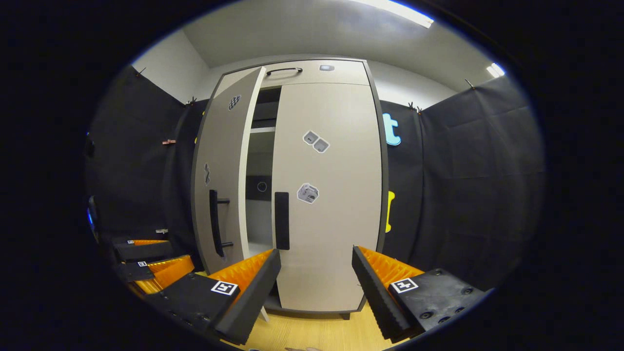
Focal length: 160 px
As far as I can tell, the cabinet at (312,73) is 38.2 centimetres from the camera.
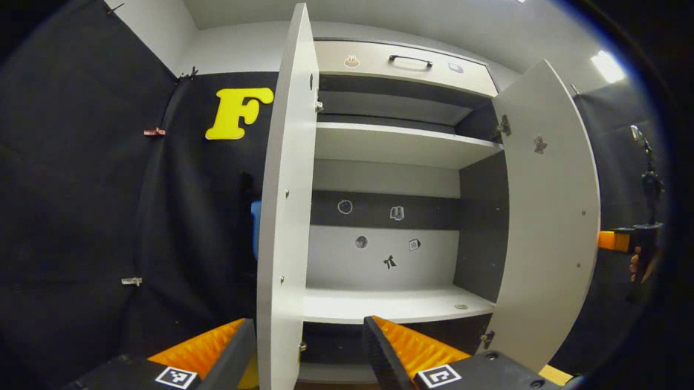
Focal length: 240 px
As far as I can tell, the cabinet at (397,143) is 58.7 centimetres from the camera.
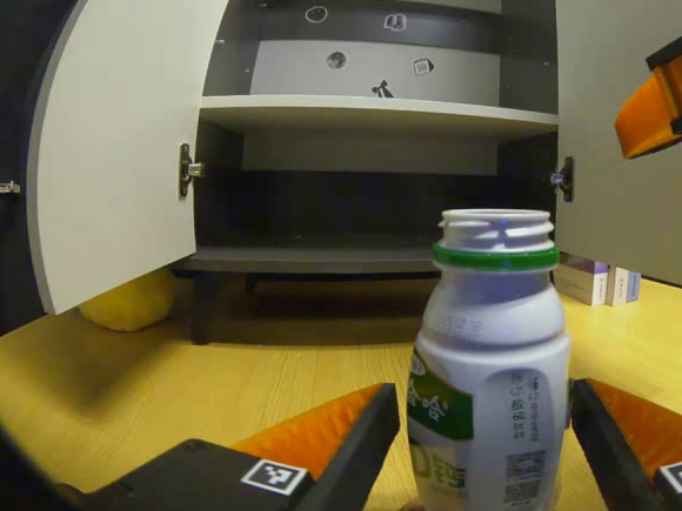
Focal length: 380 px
As far as I can tell, the tabletop at (201,383) is 38.7 centimetres from the camera.
